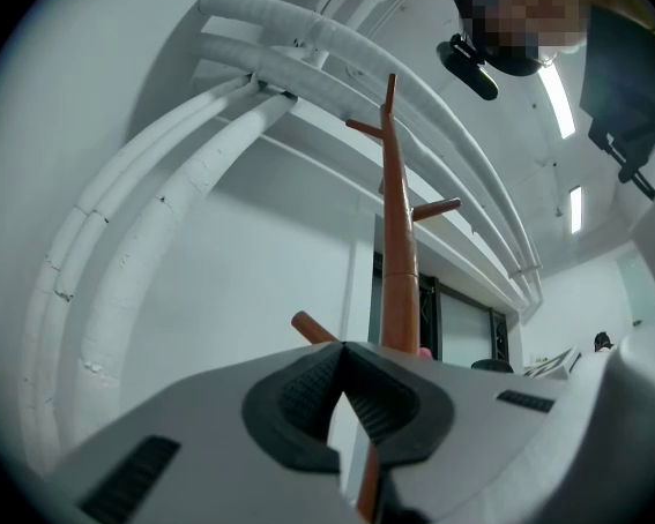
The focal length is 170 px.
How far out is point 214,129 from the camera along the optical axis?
0.56 meters

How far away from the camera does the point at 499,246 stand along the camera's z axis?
3.327 feet

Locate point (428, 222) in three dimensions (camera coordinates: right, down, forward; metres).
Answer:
(0.664, -0.266, 1.029)

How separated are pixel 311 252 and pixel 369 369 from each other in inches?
20.94

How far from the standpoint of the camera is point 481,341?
5.008 ft

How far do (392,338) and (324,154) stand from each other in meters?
0.89

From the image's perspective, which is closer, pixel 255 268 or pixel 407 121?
pixel 255 268

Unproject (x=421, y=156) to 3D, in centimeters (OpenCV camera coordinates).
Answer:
(41.2, -47.7, 64.1)

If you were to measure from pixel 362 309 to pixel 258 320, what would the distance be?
1.111 ft

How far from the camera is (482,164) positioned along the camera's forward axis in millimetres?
568

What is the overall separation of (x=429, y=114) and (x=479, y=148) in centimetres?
32.3

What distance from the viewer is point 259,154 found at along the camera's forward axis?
0.63 metres

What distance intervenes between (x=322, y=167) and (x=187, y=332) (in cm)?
82.1

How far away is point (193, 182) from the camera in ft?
0.88

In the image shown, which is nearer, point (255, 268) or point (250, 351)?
point (250, 351)

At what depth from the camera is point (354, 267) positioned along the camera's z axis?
63.7cm

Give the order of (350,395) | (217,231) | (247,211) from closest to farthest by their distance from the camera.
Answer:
(350,395) → (217,231) → (247,211)

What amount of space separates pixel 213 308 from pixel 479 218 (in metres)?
1.39

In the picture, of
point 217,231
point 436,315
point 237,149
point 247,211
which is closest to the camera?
point 237,149

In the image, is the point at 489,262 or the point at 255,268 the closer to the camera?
the point at 255,268

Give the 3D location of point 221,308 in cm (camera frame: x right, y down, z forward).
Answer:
(-28.1, 12.3, 41.8)

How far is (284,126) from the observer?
667 mm

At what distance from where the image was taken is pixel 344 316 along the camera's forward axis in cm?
56.5
